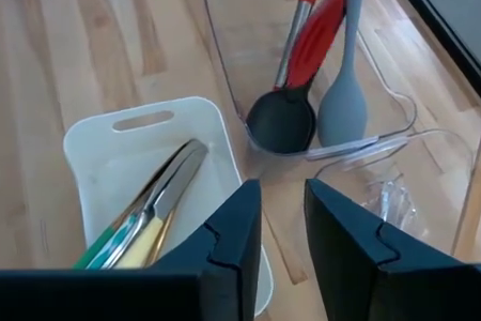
### gripper to the grey spoon: go left or go right?
Options: left | right
right

### Would you say the wooden stick at (477, 189) is less than 48 centimetres from the gripper's fingertips?
Options: Yes | No
Yes

### how far left-right is the white tray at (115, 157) relative to the hand
Options: 15.5 centimetres to the left | 15.5 centimetres to the right
15.5 centimetres to the left

### How far forward of the tool tip is the grey spoon, along the tool axis?
Options: 28.2 centimetres | 8.6 centimetres | 51.0 centimetres | 15.6 centimetres
28.2 centimetres

